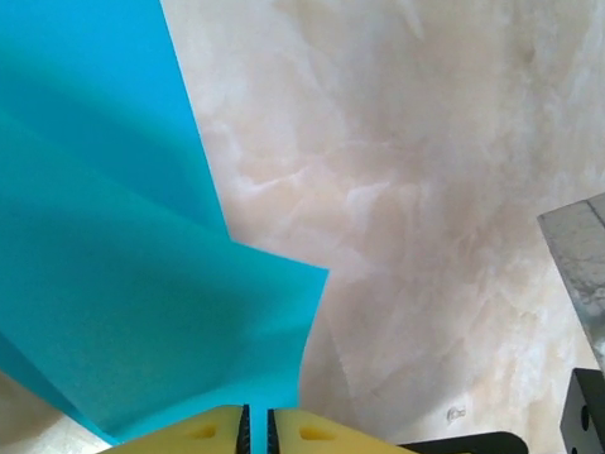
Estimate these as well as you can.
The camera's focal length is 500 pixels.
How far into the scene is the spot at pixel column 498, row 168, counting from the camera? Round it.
8 inches
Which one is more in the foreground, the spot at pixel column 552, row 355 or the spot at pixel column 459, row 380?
The spot at pixel column 459, row 380
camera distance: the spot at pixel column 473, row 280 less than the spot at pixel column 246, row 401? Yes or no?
No
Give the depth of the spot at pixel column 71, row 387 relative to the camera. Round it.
4 inches
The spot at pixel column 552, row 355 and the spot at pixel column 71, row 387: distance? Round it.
10 inches
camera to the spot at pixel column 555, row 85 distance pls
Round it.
10 inches
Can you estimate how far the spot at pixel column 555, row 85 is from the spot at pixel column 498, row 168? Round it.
3 inches
